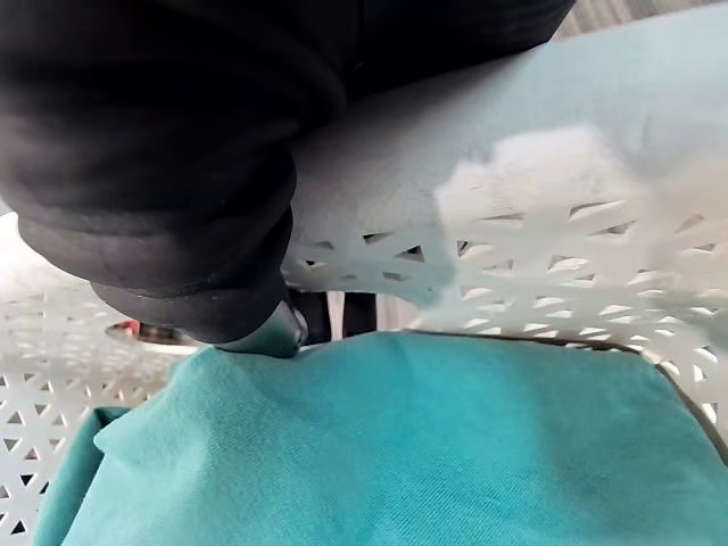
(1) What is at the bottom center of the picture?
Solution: It is a piece of teal fabric.
(2) Need to know the nearer one: the spot at <643, 305> or the spot at <549, 239>.
Solution: Looks like the spot at <549, 239>.
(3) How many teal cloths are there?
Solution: There is one teal cloth.
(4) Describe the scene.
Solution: A teal piece of fabric lies against a white plastic surface perforated with small triangular holes, which looks like a laundry basket. A black, sleeve-like covered arm reaches in from the upper left, with its tip at the edge of the fabric.
